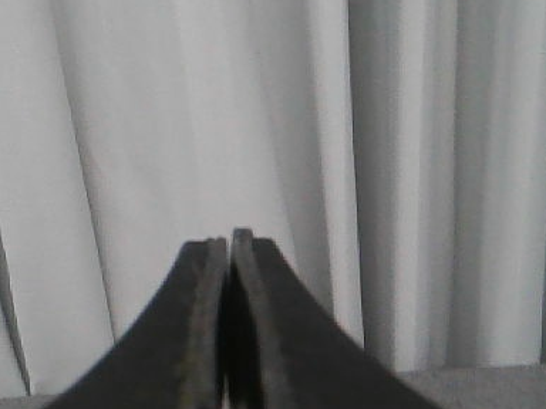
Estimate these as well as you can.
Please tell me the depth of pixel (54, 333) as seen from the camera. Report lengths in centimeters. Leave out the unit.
65.8
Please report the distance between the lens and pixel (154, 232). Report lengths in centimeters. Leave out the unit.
65.6
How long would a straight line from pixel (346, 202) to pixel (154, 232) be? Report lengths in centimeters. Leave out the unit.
18.1
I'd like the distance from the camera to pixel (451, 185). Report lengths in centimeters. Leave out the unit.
69.9
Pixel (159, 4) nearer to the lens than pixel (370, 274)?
Yes.
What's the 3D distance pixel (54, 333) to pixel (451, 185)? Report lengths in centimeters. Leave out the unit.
40.4
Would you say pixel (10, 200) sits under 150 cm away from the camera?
Yes.
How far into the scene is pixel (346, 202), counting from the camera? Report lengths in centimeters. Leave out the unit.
64.9
